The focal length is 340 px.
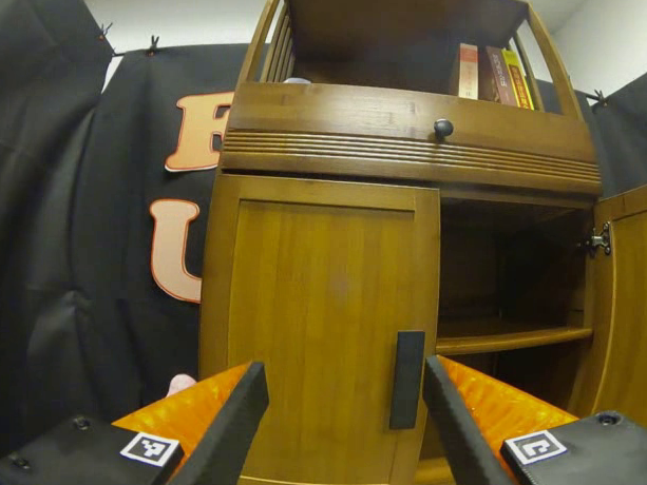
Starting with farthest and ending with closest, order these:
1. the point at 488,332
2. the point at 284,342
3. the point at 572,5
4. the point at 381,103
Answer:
the point at 572,5, the point at 488,332, the point at 381,103, the point at 284,342

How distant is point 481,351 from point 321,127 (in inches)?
15.58

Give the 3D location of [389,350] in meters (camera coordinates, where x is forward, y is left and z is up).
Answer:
(0.372, -0.075, -0.145)

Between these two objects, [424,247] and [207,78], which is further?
[207,78]

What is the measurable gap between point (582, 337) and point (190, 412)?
52.1 cm

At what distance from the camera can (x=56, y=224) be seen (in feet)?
2.513

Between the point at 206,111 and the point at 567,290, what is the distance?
1090 mm

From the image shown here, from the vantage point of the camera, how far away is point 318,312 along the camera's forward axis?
378mm

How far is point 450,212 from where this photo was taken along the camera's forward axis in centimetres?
50.1

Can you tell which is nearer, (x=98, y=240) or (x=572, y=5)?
(x=98, y=240)

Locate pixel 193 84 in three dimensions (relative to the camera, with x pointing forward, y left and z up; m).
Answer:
(0.978, 0.458, 0.598)

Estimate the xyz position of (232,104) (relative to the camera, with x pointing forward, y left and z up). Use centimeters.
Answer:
(42.5, 13.1, 21.5)

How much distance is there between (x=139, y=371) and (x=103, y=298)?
299 millimetres

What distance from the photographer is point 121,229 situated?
3.050 feet

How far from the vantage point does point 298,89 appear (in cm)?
43.1

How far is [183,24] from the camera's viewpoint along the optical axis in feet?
5.904

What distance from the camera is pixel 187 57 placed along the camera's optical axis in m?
1.018

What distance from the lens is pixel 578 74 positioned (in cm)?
154.8

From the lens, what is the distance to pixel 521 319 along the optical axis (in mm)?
617

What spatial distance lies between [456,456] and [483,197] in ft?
1.286

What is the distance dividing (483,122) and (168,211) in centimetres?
85.8

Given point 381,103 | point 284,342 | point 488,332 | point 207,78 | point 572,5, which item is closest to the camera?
point 284,342

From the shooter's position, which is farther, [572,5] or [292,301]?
[572,5]
